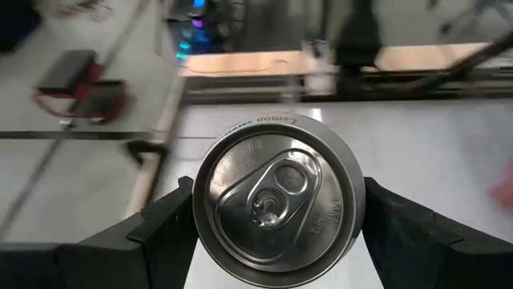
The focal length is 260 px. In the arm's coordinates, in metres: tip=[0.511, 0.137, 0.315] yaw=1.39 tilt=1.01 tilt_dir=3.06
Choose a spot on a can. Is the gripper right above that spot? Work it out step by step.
Can: at (278, 189)
Where the gripper would land: (282, 191)
Offset right in the image ≈ 0.000 m
Offset up in the image ≈ -0.009 m
Image right, in the arm's axes = (cos(yaw), sin(yaw)) = (cos(1.39), sin(1.39)) = (0.180, 0.984)
Image up, in the arm's axes = (-sin(yaw), cos(yaw)) = (-0.984, 0.180)
Move = offset right × image right + offset up × image up = 0.000 × (0.180, 0.984) + (-0.009) × (-0.984, 0.180) = (0.009, -0.002) m
New position = tip + move = (0.511, 0.137) + (0.009, -0.002) = (0.520, 0.135) m
Length of the move = √(0.009² + (-0.002)²) = 0.009 m
Lined up (within 0.02 m)? 0.009 < 0.02, so yes
